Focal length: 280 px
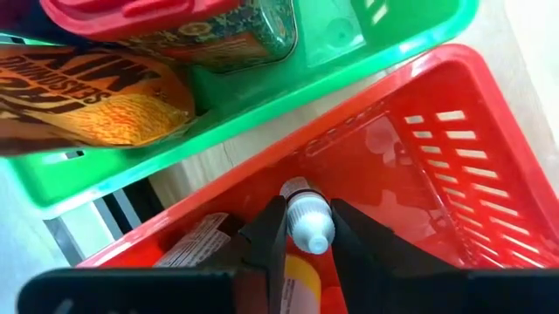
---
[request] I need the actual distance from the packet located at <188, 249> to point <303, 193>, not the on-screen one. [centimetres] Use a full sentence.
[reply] The actual distance between the packet located at <188, 249> and point <303, 193> is close to 4.9 centimeters.
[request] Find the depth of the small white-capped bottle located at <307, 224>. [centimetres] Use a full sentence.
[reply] In this image, the depth of the small white-capped bottle located at <307, 224> is roughly 8.9 centimeters.
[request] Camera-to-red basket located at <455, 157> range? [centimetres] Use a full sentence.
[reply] From the viewpoint of this photo, the red basket located at <455, 157> is 10.2 centimeters away.
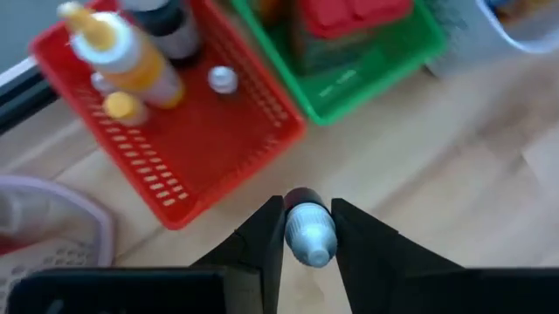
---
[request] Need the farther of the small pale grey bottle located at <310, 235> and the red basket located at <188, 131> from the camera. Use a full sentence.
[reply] Of the small pale grey bottle located at <310, 235> and the red basket located at <188, 131>, the one farther from the camera is the red basket.
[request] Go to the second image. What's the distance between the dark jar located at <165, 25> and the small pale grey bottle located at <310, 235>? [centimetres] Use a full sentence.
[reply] Going straight from the dark jar located at <165, 25> to the small pale grey bottle located at <310, 235> covers 15.8 centimeters.
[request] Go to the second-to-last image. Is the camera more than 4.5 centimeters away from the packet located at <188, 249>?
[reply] Yes.
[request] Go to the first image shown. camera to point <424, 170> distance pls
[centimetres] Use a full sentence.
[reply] Seen from the camera, point <424, 170> lies at a depth of 13.1 centimeters.
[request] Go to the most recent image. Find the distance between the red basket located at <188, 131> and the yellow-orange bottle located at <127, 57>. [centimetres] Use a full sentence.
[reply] The red basket located at <188, 131> and the yellow-orange bottle located at <127, 57> are 9.4 centimeters apart.
